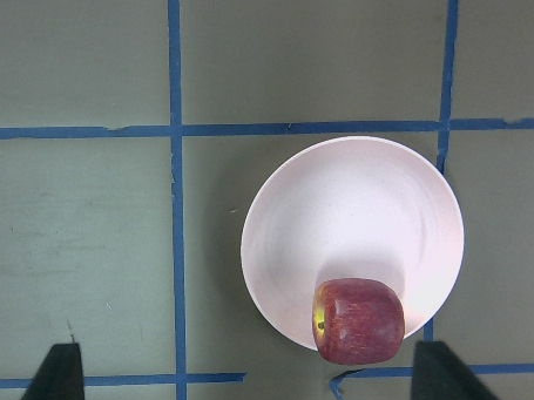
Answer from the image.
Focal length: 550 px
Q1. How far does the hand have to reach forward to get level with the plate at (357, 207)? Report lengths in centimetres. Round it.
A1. 34 centimetres

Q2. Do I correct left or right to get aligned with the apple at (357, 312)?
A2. right

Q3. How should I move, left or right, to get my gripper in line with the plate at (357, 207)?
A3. right

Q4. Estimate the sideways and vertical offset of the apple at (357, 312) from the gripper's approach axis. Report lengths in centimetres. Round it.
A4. 10 centimetres to the right; 9 centimetres down

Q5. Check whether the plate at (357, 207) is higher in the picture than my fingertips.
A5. yes

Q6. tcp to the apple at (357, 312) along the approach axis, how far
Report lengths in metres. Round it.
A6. 0.27 metres

